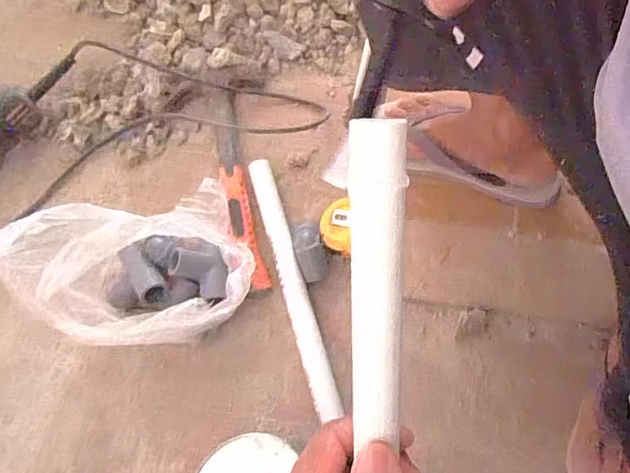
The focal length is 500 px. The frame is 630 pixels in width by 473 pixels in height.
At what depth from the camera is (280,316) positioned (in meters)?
0.572

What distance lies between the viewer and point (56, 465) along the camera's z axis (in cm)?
55.9

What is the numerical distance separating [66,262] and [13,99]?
10.07 inches

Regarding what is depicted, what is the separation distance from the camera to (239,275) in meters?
0.528

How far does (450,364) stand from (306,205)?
0.252 meters

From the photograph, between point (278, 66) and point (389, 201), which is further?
point (278, 66)

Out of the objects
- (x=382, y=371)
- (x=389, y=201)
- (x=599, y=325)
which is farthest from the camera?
(x=599, y=325)

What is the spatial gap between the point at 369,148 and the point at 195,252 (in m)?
0.419

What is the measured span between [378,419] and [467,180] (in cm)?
39.7

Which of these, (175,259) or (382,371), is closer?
(382,371)

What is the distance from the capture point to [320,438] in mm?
250

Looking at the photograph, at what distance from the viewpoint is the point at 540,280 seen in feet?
1.744

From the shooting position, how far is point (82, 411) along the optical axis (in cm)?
57.2

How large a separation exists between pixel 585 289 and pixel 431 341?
0.183 m

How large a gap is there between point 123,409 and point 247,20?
1.641ft

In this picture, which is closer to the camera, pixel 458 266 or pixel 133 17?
pixel 458 266

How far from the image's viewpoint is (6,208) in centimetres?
66.6

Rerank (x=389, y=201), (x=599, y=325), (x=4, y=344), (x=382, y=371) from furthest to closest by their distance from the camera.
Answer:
(x=4, y=344)
(x=599, y=325)
(x=382, y=371)
(x=389, y=201)

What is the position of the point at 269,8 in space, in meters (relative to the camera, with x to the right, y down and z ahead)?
(-0.058, -0.313, 0.685)

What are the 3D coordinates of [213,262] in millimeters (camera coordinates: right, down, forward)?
(-106, 27, 572)

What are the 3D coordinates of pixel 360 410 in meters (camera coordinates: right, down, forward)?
(0.022, 0.078, 0.226)

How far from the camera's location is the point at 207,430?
21.61 inches

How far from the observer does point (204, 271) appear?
56.9cm
